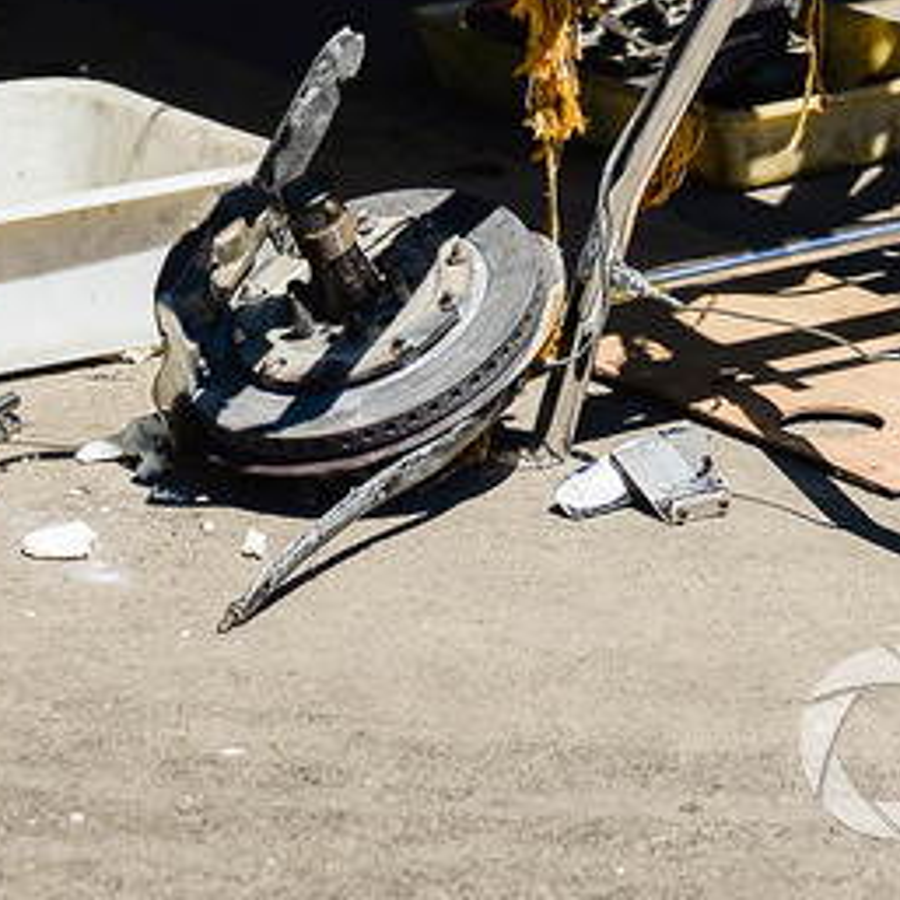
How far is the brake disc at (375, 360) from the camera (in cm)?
586.0
